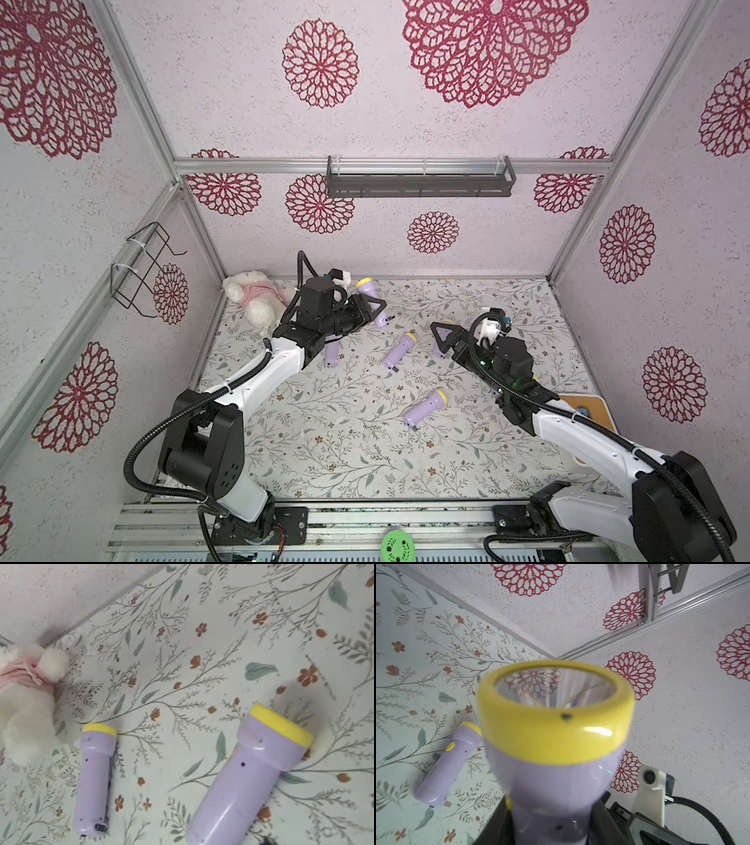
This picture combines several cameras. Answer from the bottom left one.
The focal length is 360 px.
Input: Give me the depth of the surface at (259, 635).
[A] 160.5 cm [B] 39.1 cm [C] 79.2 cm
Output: [B]
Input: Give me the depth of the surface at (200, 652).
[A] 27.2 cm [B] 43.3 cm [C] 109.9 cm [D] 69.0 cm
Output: [B]
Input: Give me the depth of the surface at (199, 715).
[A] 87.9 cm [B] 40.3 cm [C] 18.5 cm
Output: [B]
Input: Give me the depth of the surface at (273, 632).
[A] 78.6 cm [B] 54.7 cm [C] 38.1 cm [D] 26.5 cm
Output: [C]
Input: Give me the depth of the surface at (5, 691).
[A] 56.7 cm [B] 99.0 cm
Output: [A]
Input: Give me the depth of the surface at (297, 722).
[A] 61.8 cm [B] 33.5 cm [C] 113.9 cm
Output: [B]
